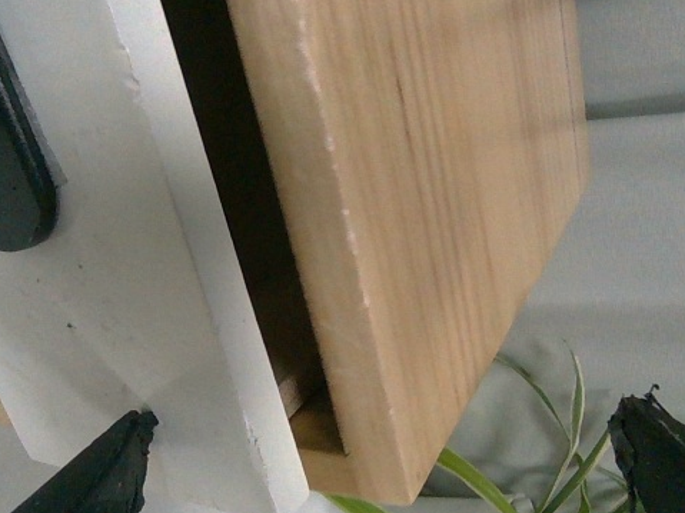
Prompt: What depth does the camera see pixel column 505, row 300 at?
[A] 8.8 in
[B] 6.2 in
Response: B

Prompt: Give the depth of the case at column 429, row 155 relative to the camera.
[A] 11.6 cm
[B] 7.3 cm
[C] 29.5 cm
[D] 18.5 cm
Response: A

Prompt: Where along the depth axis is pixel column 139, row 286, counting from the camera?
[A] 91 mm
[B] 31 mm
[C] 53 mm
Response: A

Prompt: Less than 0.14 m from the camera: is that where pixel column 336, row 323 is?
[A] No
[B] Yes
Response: B

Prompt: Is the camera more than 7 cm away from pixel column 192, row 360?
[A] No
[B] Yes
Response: B

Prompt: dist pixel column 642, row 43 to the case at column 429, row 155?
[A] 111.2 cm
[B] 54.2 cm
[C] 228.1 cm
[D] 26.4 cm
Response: D

